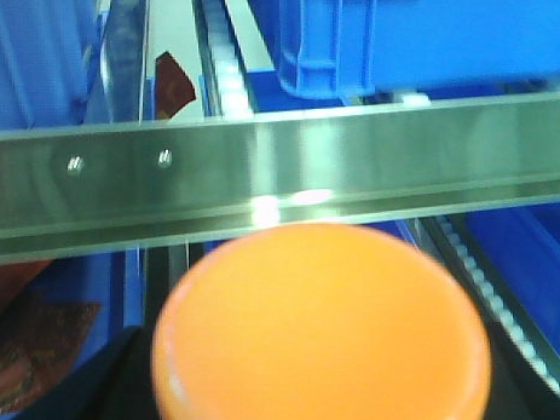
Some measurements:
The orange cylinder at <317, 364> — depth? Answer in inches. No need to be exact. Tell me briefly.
From the lens, the orange cylinder at <317, 364> is about 3 in away.

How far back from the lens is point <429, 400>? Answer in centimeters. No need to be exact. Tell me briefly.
The distance from the camera to point <429, 400> is 8 cm.

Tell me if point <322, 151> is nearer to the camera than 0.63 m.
Yes

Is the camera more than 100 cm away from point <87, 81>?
No

